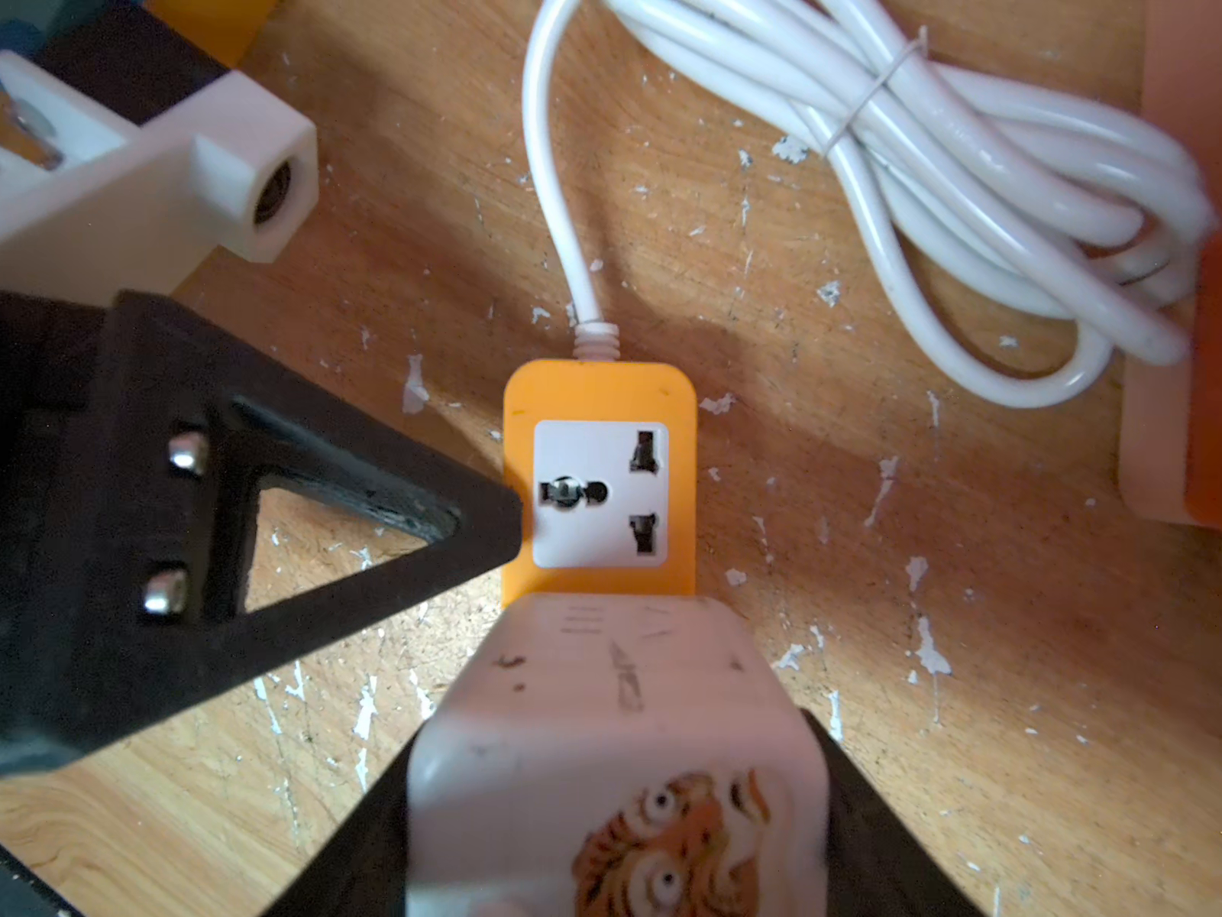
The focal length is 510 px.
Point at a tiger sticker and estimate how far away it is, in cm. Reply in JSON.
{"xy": [680, 854], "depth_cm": 6.4}
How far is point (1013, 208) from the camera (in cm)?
12.9
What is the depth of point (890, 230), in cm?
14.3
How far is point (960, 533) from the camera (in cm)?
14.8
